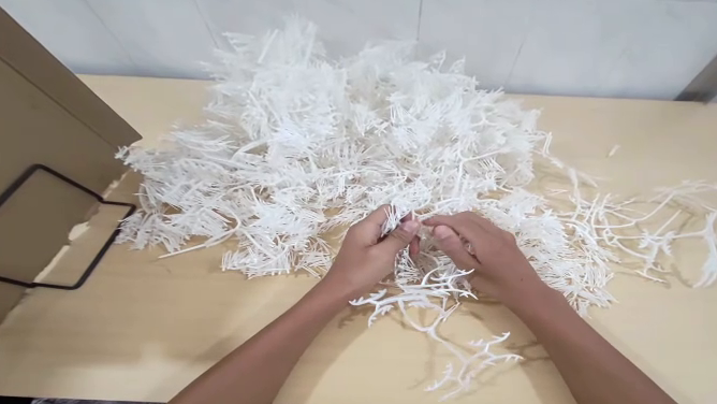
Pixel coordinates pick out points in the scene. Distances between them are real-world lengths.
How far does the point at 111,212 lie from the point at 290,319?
0.33 metres

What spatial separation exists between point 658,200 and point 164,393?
61.8 cm

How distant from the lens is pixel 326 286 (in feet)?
0.98

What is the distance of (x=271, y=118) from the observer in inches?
14.84

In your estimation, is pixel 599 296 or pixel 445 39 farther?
pixel 445 39

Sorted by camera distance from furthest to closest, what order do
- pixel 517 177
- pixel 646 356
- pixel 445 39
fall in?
pixel 445 39
pixel 517 177
pixel 646 356

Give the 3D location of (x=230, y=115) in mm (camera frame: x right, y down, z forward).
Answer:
(-130, -111, 411)

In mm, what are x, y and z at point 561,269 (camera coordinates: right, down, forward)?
(226, 96, 343)

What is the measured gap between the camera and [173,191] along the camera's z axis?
0.40 metres

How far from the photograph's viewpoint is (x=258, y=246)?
370 mm

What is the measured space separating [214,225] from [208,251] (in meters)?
0.05

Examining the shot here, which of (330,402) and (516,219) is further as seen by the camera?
(516,219)

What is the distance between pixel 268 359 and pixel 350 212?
22.9cm

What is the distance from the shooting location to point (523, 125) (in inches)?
15.95

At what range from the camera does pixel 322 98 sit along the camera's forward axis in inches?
15.17

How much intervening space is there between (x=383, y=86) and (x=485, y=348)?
1.259 feet

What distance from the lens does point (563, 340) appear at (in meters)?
0.26

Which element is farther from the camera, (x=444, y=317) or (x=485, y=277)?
(x=444, y=317)

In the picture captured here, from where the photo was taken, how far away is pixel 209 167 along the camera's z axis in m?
0.39

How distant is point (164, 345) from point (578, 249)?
18.36 inches

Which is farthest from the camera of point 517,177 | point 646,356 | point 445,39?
point 445,39

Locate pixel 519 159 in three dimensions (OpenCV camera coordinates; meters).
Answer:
(0.201, -0.069, 0.431)

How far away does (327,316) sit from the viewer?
290 millimetres
